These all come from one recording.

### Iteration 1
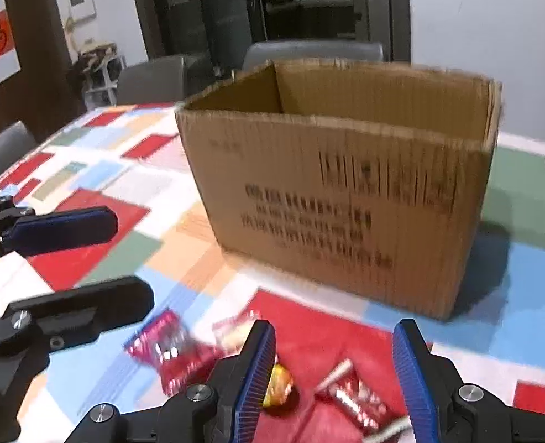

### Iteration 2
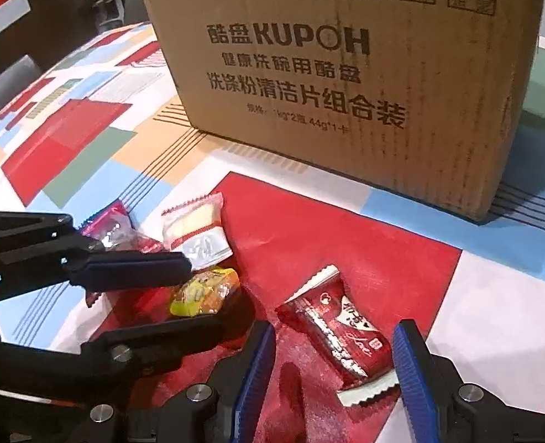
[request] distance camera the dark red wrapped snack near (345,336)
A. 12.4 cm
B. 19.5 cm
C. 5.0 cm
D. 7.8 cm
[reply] A. 12.4 cm
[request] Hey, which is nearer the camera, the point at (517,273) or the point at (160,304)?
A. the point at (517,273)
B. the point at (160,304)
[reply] A. the point at (517,273)
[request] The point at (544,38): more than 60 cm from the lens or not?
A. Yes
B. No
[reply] B. No
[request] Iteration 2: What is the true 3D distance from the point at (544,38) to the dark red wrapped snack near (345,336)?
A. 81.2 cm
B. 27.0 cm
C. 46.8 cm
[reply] C. 46.8 cm
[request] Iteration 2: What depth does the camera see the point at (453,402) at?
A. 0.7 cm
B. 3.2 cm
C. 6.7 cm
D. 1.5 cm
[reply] C. 6.7 cm
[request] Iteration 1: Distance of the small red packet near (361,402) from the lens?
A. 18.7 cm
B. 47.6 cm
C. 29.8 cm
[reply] A. 18.7 cm
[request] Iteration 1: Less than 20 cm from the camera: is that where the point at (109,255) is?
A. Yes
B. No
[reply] B. No
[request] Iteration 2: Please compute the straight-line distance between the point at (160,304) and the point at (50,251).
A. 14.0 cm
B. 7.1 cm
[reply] B. 7.1 cm
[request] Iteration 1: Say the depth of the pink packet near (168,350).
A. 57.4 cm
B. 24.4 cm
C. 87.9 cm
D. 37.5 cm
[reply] B. 24.4 cm
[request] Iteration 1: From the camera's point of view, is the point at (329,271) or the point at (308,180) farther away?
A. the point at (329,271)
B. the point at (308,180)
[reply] A. the point at (329,271)
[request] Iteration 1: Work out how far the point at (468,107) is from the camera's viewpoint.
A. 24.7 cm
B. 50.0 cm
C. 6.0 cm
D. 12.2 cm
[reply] A. 24.7 cm
